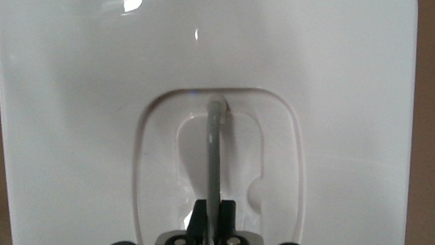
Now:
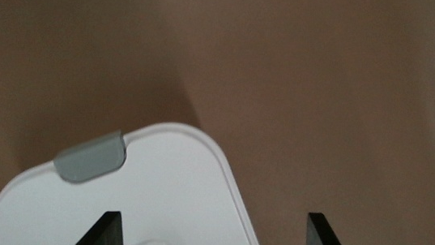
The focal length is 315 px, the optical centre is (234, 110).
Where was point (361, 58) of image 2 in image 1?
out of view
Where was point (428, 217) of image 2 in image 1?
out of view
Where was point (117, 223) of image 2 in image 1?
on the gripper
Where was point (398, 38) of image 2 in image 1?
out of view
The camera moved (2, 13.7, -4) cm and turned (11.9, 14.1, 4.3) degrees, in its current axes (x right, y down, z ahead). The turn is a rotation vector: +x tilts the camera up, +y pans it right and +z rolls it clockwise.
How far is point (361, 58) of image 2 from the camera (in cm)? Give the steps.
Same point in image 1: out of view, so can't triangulate
Estimated depth ~ 46.1 cm
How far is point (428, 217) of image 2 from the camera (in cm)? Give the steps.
Same point in image 1: out of view, so can't triangulate
Estimated depth ~ 47.6 cm
